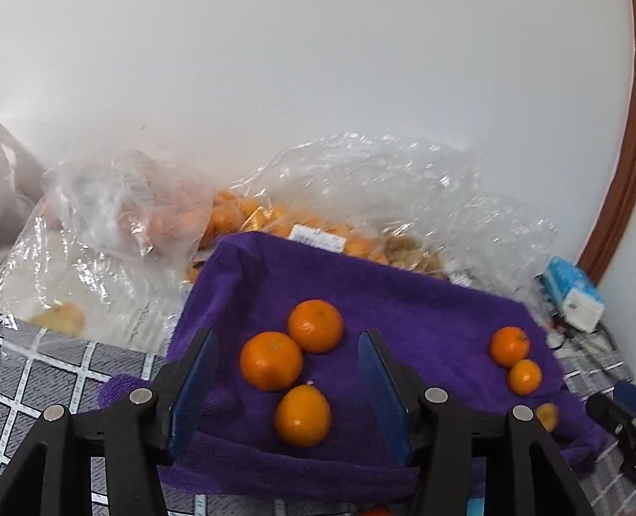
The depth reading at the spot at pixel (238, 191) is 33 centimetres.
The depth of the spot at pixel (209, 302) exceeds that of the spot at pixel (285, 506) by 7 centimetres.
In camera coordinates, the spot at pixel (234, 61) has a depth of 31 centimetres.
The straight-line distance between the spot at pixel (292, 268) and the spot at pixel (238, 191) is 12 centimetres.
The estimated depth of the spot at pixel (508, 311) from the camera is 31 centimetres.
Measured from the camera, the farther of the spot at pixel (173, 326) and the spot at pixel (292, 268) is the spot at pixel (292, 268).
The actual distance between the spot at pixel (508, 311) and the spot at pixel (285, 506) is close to 31 centimetres.
